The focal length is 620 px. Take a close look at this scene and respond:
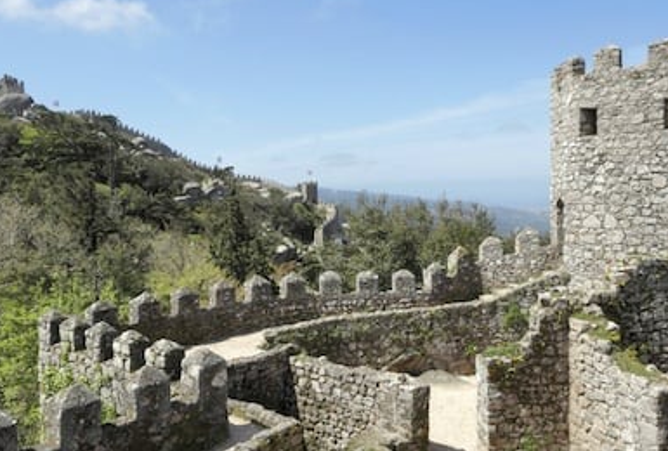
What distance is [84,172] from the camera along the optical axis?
31.8 metres

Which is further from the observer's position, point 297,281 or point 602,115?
point 297,281

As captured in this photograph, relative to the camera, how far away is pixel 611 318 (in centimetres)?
923

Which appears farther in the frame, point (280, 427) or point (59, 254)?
point (59, 254)

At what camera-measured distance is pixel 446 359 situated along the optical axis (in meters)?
13.0

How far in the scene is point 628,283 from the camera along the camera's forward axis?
9.44m

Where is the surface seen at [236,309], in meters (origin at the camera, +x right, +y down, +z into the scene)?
(-2.10, 1.79, 13.30)

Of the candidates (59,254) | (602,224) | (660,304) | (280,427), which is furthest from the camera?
(59,254)

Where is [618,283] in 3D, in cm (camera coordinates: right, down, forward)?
(413, 83, 941)

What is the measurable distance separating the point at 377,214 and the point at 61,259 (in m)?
14.1

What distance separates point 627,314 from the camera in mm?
9424

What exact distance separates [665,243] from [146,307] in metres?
9.32

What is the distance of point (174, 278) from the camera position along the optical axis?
2344 centimetres

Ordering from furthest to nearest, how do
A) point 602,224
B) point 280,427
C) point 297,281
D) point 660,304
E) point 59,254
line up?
point 59,254, point 297,281, point 602,224, point 660,304, point 280,427

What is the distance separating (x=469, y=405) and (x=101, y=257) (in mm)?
16354

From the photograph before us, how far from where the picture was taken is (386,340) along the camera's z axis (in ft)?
41.4

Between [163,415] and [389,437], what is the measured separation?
2.95 m

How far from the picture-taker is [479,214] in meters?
32.8

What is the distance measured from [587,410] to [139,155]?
6005cm

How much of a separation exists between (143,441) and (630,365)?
6.05 meters

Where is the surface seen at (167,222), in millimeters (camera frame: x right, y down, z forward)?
(-11079, -184, 40527)

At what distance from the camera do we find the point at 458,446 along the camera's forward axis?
31.7ft

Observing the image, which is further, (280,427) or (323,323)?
(323,323)
